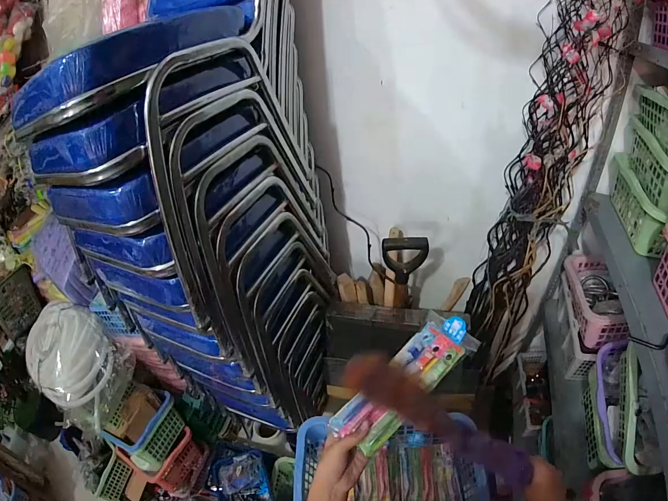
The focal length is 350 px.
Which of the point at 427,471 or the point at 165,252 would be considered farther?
the point at 427,471

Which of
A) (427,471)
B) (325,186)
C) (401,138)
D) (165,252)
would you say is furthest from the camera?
(325,186)

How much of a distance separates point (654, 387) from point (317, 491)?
0.55 metres

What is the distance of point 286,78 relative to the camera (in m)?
0.72

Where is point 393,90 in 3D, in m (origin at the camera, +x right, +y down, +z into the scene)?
(0.137, -0.418, 0.831)

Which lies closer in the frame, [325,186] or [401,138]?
[401,138]

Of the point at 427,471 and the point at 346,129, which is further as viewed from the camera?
the point at 346,129

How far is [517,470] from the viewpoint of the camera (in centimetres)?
38.6

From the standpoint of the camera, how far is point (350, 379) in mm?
451

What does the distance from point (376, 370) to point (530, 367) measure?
115.7 centimetres

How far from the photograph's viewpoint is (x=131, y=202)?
41.7 centimetres

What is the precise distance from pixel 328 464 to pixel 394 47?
88.1 centimetres

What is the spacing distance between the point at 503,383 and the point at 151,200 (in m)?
1.60

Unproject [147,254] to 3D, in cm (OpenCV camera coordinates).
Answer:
(-29.1, 0.5, 48.3)

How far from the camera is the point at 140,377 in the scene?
1.17m

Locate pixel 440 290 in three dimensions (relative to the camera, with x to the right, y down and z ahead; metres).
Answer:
(0.378, 0.144, 1.193)

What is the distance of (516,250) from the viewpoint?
2.971ft

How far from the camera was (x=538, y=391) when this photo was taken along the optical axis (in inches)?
42.69

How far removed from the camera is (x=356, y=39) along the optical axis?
0.77 meters

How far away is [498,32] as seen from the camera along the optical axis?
25.75 inches

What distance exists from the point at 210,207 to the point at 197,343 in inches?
15.16

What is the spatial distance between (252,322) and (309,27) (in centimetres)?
73.6

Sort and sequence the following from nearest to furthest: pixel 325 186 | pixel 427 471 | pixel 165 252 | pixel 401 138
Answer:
pixel 165 252 → pixel 427 471 → pixel 401 138 → pixel 325 186
